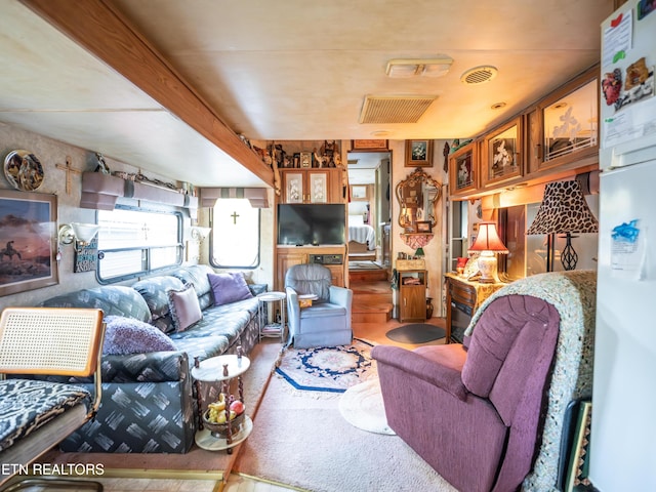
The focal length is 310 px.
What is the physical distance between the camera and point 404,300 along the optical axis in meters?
4.70

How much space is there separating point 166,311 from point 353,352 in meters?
2.01

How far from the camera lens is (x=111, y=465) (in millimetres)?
1739

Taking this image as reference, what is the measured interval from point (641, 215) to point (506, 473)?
123 centimetres

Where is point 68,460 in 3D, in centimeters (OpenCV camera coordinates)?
(-150, 124, 178)

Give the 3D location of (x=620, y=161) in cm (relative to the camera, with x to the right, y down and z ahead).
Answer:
(92, -27, 98)

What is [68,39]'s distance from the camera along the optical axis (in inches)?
38.8

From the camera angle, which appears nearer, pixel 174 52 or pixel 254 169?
pixel 174 52

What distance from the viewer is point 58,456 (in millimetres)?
1812

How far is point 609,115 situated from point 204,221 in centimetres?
447

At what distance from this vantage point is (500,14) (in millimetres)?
1243

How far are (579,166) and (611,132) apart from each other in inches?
34.1

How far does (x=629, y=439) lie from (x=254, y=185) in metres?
3.96

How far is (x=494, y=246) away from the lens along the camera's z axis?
115 inches

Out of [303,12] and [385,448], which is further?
[385,448]

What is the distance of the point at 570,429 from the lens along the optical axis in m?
1.27

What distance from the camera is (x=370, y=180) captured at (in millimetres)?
8203

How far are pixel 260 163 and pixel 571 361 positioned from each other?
3.23m

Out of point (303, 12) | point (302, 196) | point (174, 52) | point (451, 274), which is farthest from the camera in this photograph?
point (302, 196)

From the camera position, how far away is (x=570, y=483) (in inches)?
50.3

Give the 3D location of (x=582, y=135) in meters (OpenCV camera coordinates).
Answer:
(1.39, -0.60, 1.69)

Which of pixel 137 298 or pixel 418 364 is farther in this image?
pixel 137 298

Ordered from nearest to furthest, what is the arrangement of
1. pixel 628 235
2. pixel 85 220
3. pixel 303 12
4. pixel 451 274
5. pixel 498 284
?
1. pixel 628 235
2. pixel 303 12
3. pixel 85 220
4. pixel 498 284
5. pixel 451 274
